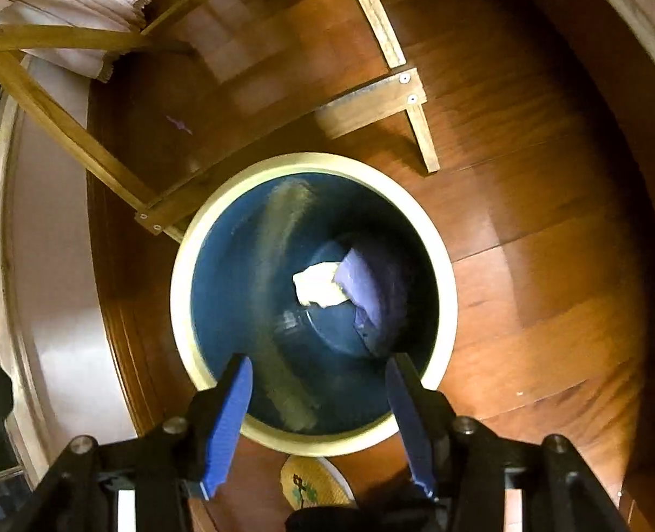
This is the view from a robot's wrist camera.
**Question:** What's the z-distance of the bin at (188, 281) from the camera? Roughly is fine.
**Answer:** Roughly 28 cm

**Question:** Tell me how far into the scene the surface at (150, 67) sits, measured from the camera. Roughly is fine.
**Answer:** Roughly 65 cm

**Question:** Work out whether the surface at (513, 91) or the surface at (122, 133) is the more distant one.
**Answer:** The surface at (122, 133)

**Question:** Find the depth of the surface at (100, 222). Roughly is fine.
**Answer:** Roughly 60 cm

